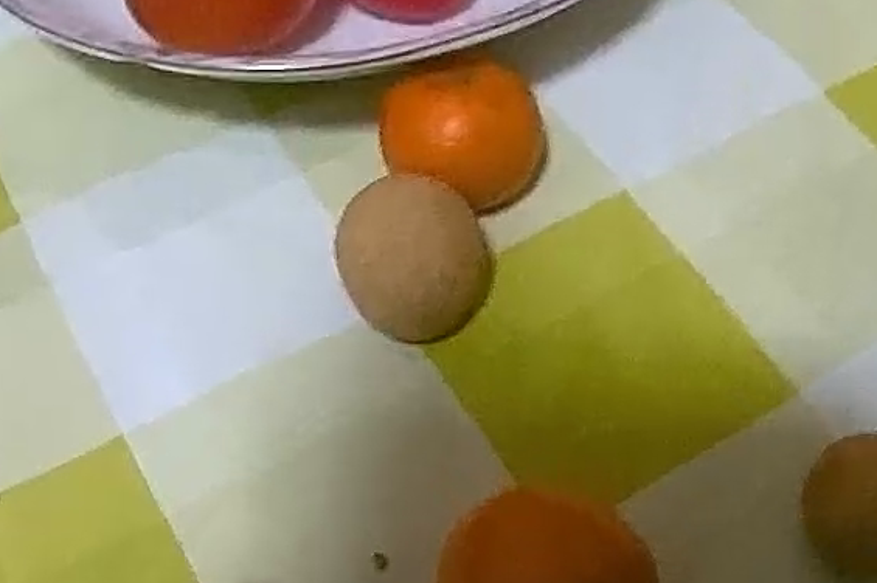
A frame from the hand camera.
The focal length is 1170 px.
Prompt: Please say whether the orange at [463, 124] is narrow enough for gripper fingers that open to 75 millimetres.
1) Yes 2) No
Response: 1) Yes

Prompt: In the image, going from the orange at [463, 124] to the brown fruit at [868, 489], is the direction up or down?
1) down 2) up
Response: 1) down

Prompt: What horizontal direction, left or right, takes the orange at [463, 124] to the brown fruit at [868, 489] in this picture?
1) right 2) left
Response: 1) right

